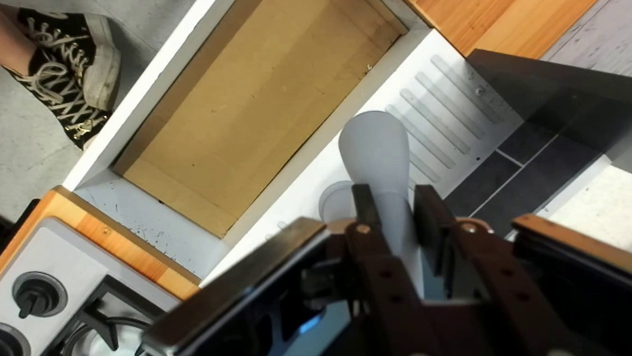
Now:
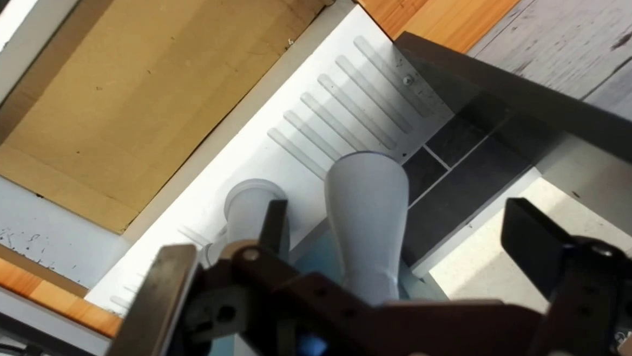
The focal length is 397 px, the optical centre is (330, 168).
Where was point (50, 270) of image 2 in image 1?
[173, 260]
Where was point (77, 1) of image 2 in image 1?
[203, 42]
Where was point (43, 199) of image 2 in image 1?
[163, 205]
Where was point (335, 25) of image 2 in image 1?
[415, 47]
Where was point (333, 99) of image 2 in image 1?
[413, 109]
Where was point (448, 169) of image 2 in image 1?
[520, 166]
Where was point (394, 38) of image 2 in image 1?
[466, 55]
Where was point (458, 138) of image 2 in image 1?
[529, 140]
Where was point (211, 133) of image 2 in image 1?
[300, 148]
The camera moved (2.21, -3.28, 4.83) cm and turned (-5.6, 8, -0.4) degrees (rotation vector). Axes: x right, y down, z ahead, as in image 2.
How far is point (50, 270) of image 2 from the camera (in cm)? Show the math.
Same point in image 1: (173, 260)
Lens distortion: small
Corrected for the turn = (173, 260) rotated by (5.6, -8, 0.4) degrees = (108, 223)
Disparity in x = 108 - 50 = 58 px
Pixels from centre = 108 - 330 = -222 px
Depth = (focal length × move right - pixels from centre × move ahead) / disparity = (397 × 2.21 - (-222) × 4.83) / 58 = (877.37 - (-1072.26)) / 58 = 1949.63 / 58 = 33.6 cm
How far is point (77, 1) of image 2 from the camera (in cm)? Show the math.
Same point in image 1: (203, 42)
Lens distortion: small
Corrected for the turn = (203, 42) rotated by (5.6, -8, 0.4) degrees = (133, -12)
Disparity in x = 133 - 77 = 56 px
Pixels from centre = 133 - 330 = -197 px
Depth = (focal length × move right - pixels from centre × move ahead) / disparity = (397 × 2.21 - (-197) × 4.83) / 56 = (877.37 - (-951.51)) / 56 = 1828.88 / 56 = 32.7 cm
